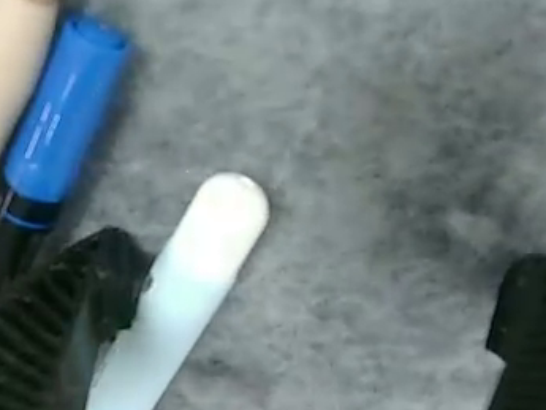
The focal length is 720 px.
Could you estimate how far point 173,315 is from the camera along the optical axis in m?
0.11

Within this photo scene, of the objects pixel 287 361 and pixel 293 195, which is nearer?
pixel 293 195

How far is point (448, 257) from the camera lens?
0.12m

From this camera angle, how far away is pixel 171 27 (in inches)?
3.60

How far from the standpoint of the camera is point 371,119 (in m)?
0.10

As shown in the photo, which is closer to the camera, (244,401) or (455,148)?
(455,148)

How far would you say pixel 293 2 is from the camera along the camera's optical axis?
9.0cm

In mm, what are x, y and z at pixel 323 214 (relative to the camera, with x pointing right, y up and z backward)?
(8, -1, -110)

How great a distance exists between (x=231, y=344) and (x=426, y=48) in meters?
0.06

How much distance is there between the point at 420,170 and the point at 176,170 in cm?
3.5

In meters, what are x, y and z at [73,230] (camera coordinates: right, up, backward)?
(-0.031, -0.004, -0.110)

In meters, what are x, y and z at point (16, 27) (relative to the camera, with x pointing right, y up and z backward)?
(-0.030, 0.021, -0.082)

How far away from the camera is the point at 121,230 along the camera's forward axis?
0.11 m

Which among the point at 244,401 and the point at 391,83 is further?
the point at 244,401

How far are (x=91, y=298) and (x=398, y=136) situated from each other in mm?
49

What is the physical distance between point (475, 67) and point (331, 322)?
49 mm

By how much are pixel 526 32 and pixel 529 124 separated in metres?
0.01

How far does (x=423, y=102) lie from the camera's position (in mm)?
100

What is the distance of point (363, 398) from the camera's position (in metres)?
0.13

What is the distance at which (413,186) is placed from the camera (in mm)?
108
